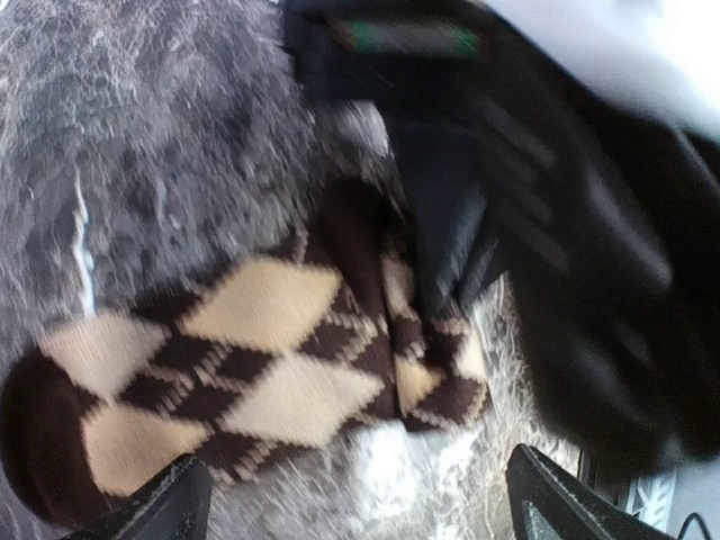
Which is closest to the camera between the point at (x=456, y=437) and the point at (x=458, y=201)?
point at (x=458, y=201)

i need the depth for the point at (x=375, y=267)
Give it in centimetres. Roughly is fine. Leave out the unit.
14

In this picture, how far from the camera is the point at (x=286, y=366)? Give it in centimetres. Roughly is fine. Leave out the unit.
13

Find the distance between the point at (x=232, y=70) and the camera. Give it in centimetres. Roughly is fine. Leave out the unit.
15

the point at (x=153, y=52) further than 20 cm from cam
Return a boolean.
false

Measure the straight-line distance from the point at (x=153, y=52) to the point at (x=375, y=267). Give it in centimetres. Roughly is fine. Leave out the unit.
13

Depth of the point at (x=251, y=374) from the viewer? Give it in centimetres. Roughly is fine. Leave out the unit.
13

